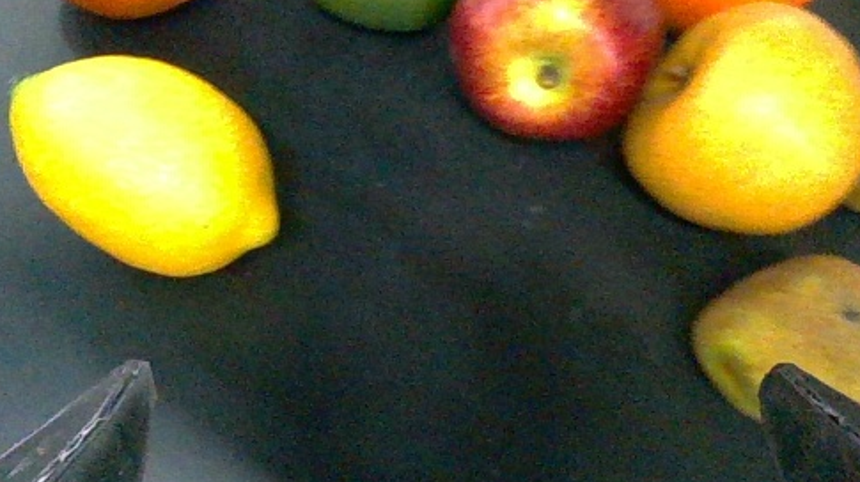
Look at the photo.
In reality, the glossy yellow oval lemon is 7.0 cm wide.
